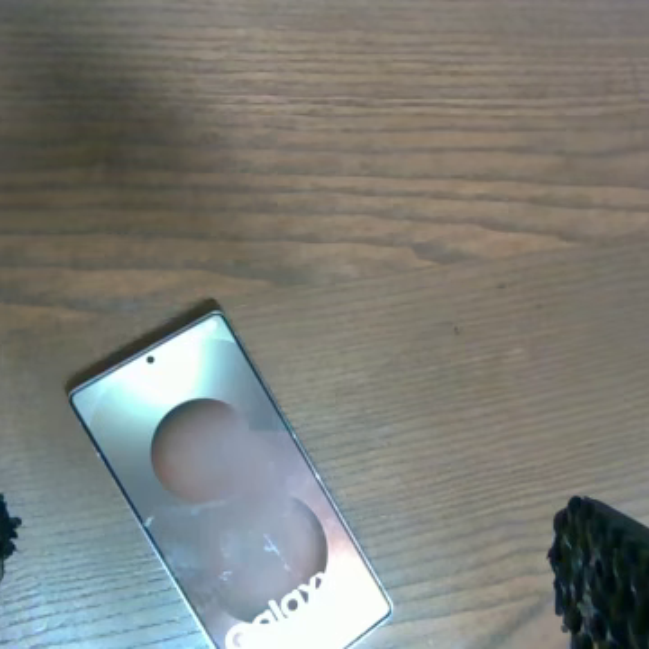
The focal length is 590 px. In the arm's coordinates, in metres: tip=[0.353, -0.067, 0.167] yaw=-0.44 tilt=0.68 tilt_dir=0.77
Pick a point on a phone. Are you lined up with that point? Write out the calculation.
Phone: pixel (195, 440)
Spot straight below the gripper: (173, 467)
Offset right in the image ≈ 0.009 m
Offset up in the image ≈ 0.011 m
Image right, in the arm's axes = (cos(yaw), sin(yaw)) = (cos(-0.44), sin(-0.44)) = (0.905, -0.426)
Image up, in the arm's axes = (-sin(yaw), cos(yaw)) = (0.426, 0.905)
Move = offset right · image right + offset up · image up = 0.009 · (0.905, -0.426) + 0.011 · (0.426, 0.905) = (0.013, 0.006) m
Goal = tip + move = (0.353, -0.067) + (0.013, 0.006) = (0.366, -0.061) m
Distance to move = √(0.013² + 0.006²) = 0.014 m
Lined up (within 0.02 m)? 0.014 < 0.02, so yes
